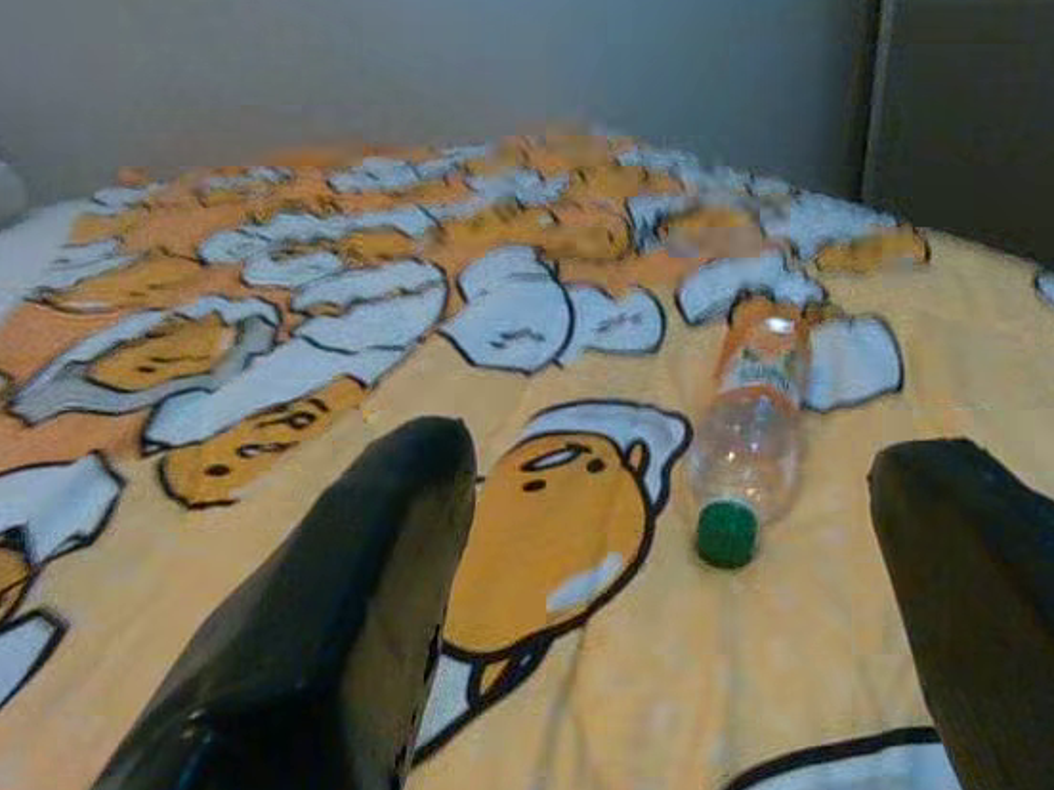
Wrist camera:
Set the gripper width for the green cap seen at column 728, row 523: how wide is it?
Answer: 27 mm
Tell me how far it is between the green cap seen at column 728, row 523 and the bottle seen at column 745, row 457.
Answer: 64 mm
